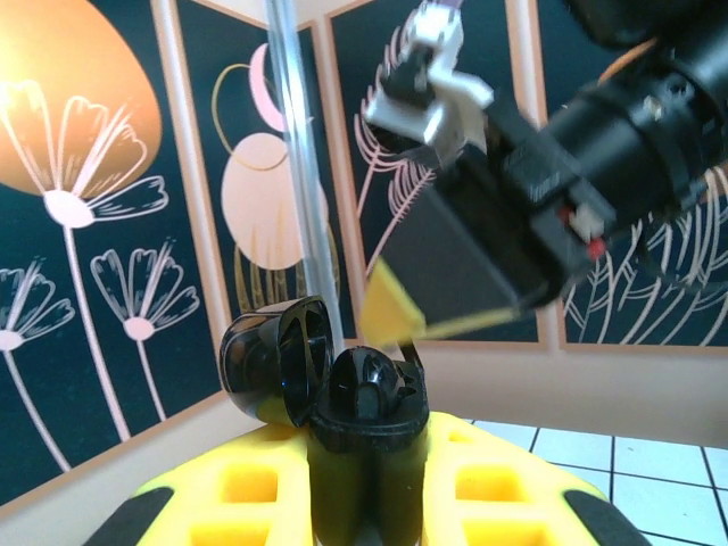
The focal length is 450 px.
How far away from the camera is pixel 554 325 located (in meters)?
0.72

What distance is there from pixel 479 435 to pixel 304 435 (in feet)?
0.10

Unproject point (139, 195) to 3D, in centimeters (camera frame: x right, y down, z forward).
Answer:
(-30.2, -10.9, 60.7)

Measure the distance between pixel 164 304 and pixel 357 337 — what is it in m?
0.40

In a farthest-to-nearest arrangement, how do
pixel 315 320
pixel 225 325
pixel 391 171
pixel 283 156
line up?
pixel 283 156
pixel 391 171
pixel 225 325
pixel 315 320

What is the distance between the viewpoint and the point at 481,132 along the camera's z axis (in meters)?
0.20

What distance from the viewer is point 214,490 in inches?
2.56

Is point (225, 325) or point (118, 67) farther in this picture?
point (225, 325)

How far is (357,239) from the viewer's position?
0.88 metres

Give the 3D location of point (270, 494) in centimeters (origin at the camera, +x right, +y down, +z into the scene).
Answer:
(-1.4, 3.5, 7.1)

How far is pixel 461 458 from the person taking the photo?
72 mm

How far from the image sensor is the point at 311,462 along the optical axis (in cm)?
7.3

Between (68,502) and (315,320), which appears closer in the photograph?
(315,320)

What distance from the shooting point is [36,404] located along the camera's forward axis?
0.49 metres

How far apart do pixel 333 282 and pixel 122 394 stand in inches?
17.57

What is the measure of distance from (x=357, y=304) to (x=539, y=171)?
30.14 inches

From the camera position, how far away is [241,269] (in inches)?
30.02

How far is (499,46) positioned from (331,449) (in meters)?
0.75

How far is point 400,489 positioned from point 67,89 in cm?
63.9

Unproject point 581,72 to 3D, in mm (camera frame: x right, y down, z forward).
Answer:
(314, -290, 637)

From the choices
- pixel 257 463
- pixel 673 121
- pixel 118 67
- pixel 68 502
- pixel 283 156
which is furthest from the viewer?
pixel 283 156

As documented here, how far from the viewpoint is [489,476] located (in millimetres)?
70

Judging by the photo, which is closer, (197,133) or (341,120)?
(197,133)
